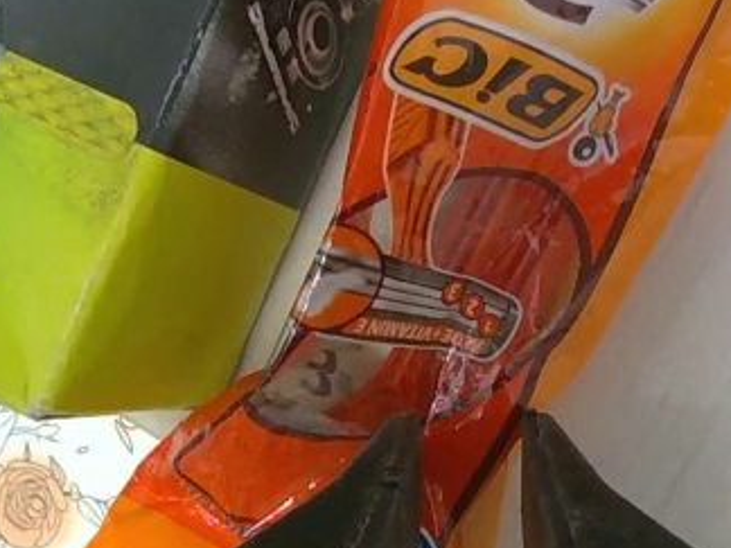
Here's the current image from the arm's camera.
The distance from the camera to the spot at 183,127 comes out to 5 inches.
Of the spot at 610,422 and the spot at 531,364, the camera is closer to the spot at 531,364.
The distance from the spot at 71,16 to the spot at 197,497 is 3 inches.
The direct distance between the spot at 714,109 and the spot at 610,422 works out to 2 inches.
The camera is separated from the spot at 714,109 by 5 inches.
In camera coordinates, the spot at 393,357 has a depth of 5 inches.
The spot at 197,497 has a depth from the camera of 6 inches.
